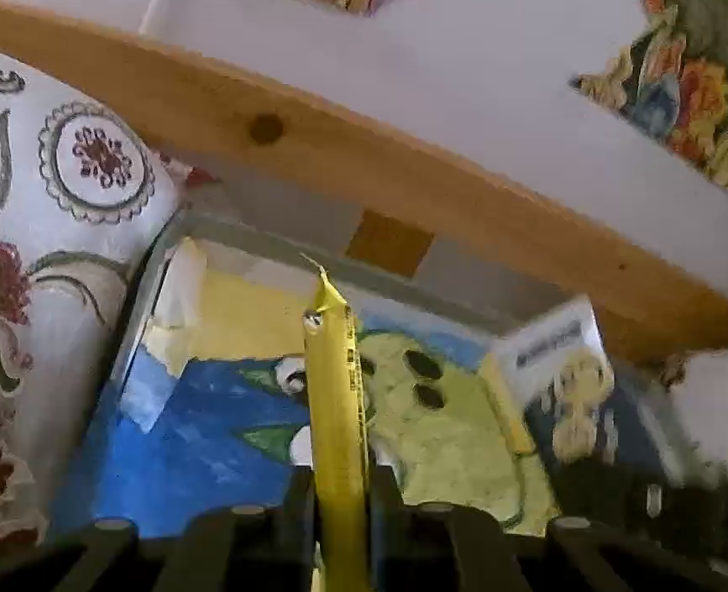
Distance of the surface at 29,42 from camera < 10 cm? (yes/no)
no
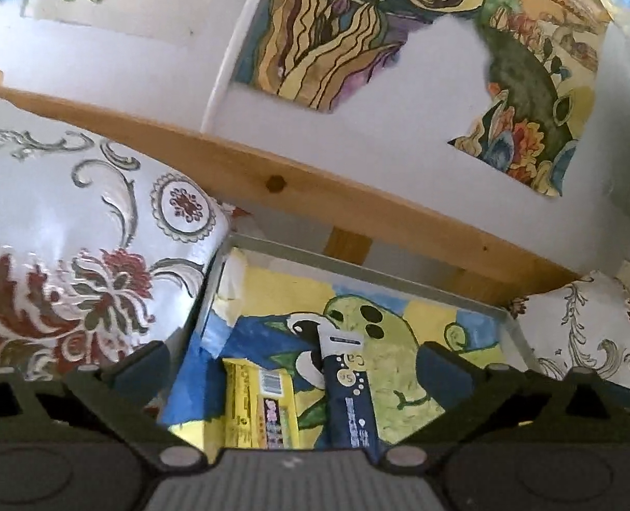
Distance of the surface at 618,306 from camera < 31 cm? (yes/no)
no
